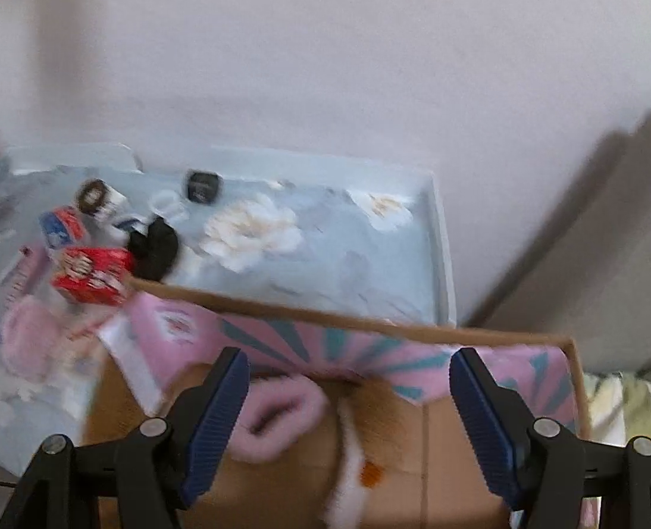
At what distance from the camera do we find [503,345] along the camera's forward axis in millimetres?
218

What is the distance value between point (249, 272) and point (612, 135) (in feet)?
1.343

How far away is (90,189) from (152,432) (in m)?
0.372

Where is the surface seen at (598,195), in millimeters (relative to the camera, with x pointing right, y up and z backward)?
(294, 74, -309)

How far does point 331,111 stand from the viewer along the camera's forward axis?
0.331m

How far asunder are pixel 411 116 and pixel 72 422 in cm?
41.8

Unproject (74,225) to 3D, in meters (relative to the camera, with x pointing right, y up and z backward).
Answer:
(-0.265, 0.039, -0.316)

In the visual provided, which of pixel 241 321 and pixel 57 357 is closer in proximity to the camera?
pixel 241 321

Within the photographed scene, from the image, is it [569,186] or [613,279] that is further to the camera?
[569,186]

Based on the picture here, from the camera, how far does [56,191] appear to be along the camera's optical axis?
0.377 m

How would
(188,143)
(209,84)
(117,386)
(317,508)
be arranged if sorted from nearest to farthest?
1. (117,386)
2. (317,508)
3. (209,84)
4. (188,143)

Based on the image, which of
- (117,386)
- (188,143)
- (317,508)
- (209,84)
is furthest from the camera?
(188,143)

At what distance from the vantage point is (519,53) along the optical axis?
251mm

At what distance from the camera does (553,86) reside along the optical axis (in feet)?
0.879

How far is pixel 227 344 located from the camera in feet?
0.775

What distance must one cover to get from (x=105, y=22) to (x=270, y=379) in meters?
0.372

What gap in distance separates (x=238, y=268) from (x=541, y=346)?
10.30 inches

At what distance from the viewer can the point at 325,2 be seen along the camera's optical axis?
0.244m

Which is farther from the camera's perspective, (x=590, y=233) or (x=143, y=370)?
(x=590, y=233)

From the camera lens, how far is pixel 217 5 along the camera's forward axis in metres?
0.249

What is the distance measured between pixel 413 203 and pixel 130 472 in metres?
0.379

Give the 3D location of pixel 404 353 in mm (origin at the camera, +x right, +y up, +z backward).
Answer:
(48, -55, -216)

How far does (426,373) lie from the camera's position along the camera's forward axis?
0.230 meters
